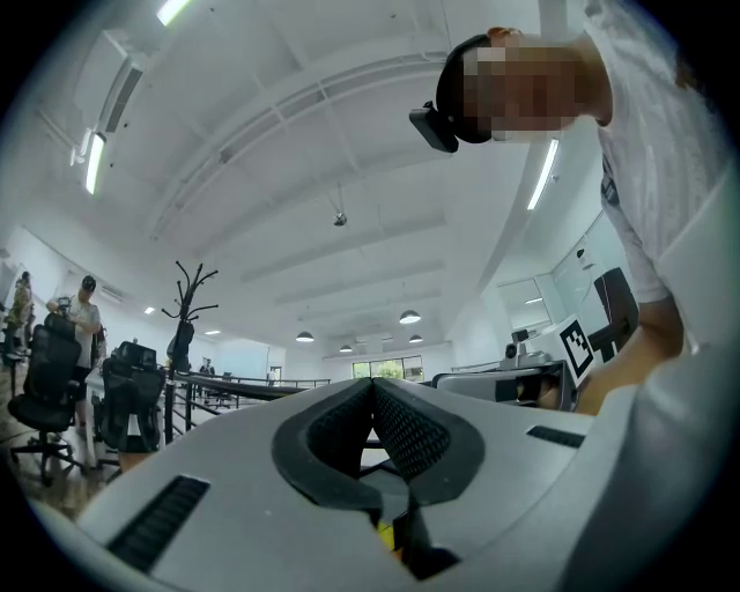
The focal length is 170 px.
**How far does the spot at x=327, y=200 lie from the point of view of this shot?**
Around 2.632 meters.

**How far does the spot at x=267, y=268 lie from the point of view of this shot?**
Around 3.888 meters.

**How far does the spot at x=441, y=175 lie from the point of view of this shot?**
Around 2.398 meters.

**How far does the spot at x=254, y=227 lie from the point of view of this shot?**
Around 2.842 meters.

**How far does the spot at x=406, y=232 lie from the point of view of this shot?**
Around 3.356 meters.

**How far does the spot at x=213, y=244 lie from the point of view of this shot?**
Around 2.942 meters.

